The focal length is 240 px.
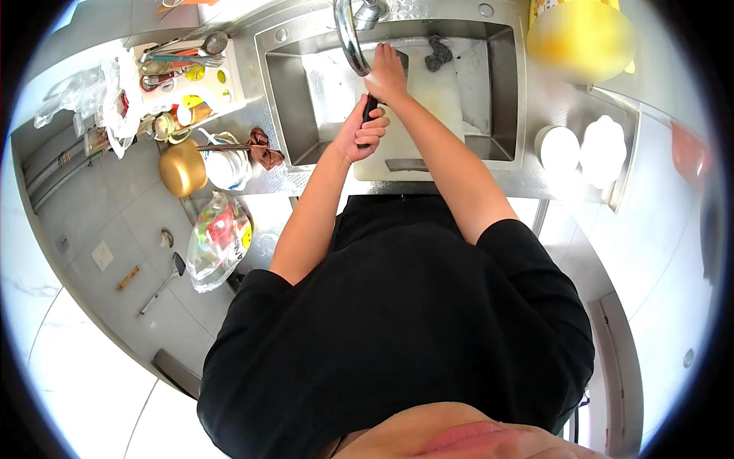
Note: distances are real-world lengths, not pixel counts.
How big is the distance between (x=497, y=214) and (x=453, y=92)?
1.392 ft

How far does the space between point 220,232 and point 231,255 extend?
0.12 metres

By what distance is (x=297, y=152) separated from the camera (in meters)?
0.80

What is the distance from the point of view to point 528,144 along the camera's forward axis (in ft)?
1.50

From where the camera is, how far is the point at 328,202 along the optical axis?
17.14 inches

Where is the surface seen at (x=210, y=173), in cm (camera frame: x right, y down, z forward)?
(-49.0, -17.0, 65.8)

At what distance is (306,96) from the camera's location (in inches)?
28.13

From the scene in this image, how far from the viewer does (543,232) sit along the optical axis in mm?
9280

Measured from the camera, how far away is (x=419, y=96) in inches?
21.59

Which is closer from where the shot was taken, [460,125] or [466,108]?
[460,125]

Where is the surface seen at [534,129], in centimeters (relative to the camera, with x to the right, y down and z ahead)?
(44.7, -24.1, 43.8)

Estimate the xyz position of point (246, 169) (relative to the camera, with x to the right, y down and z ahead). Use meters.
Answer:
(-0.361, -0.179, 0.684)

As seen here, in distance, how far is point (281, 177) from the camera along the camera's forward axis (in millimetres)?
715

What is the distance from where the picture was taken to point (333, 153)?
44.6 cm

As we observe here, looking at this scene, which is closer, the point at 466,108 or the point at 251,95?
the point at 251,95

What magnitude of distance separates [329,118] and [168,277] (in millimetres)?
905

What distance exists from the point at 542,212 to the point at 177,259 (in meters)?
2.09

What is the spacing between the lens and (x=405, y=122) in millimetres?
423

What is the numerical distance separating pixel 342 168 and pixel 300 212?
11.9cm

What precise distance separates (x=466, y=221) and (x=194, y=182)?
903mm
